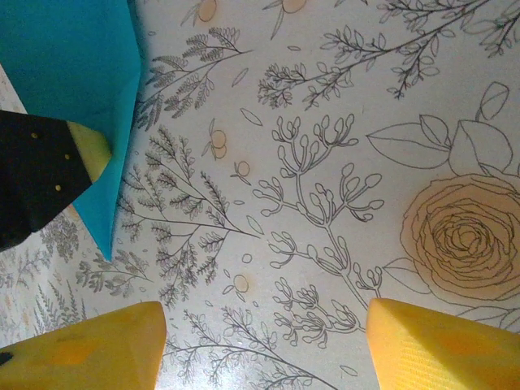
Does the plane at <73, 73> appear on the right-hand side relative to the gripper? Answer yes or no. No
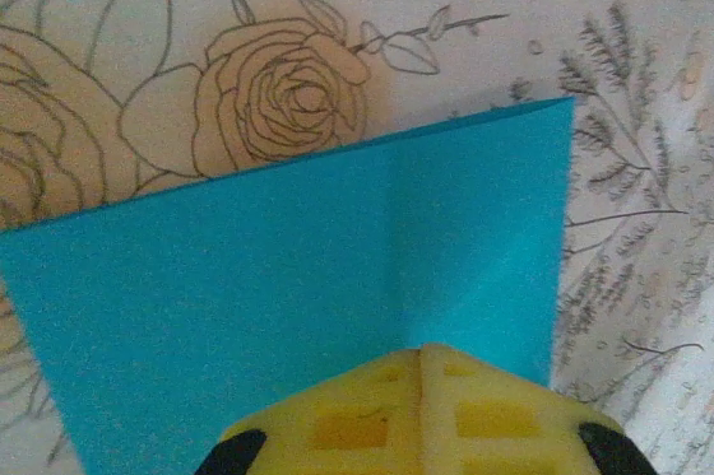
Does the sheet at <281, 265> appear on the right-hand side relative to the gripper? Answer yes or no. No
